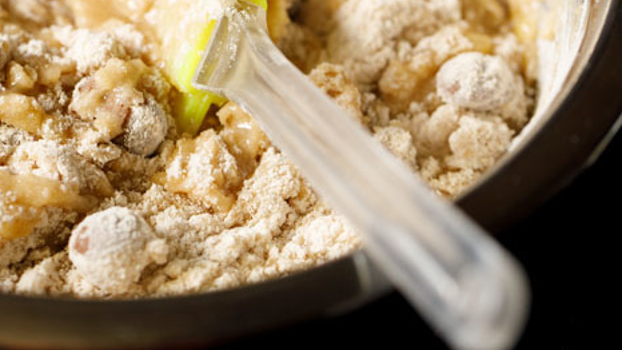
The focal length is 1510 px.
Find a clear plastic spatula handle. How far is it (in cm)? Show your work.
Pixel: (374, 194)
Edge pixels: (214, 31), (515, 341)
Size in pixels = sqrt((515 - 214)^2 + (341 - 31)^2) = 432 px
Physical size: about 8.0 cm
Distance from the camera = focal length * physical size / size in pixels = 1510 * 8.0 / 432 = 28.0 cm
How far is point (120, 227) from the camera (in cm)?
31.7
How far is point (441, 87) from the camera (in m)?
0.364
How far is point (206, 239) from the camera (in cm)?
33.0
